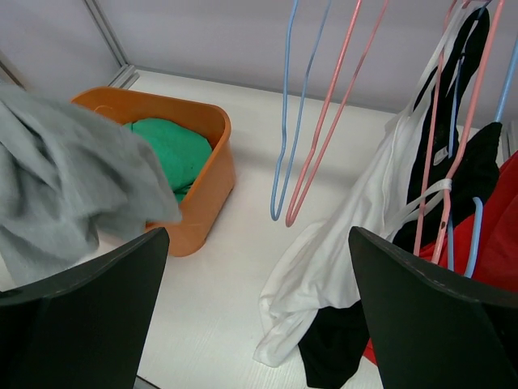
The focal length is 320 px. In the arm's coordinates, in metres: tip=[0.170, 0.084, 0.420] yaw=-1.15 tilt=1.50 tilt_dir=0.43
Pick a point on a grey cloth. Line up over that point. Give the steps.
Grey cloth: at (79, 176)
Going straight down, the gripper lands at: (292, 363)
Offset right in the picture ≈ -0.155 m
Offset up in the picture ≈ 0.092 m
Picture right, in the arm's axes = (cos(yaw), sin(yaw)) = (cos(-1.15), sin(-1.15)) = (0.408, -0.913)
Picture up, in the arm's axes = (-sin(yaw), cos(yaw)) = (0.913, 0.408)
Move = offset right × picture right + offset up × picture up = -0.155 × (0.408, -0.913) + 0.092 × (0.913, 0.408) = (0.021, 0.179) m
Target = tip + move = (0.170, 0.084) + (0.021, 0.179) = (0.191, 0.263) m
Distance to move = √(0.021² + 0.179²) = 0.180 m
Lined up before moving (within 0.02 m)? 0.180 ≥ 0.02, so no
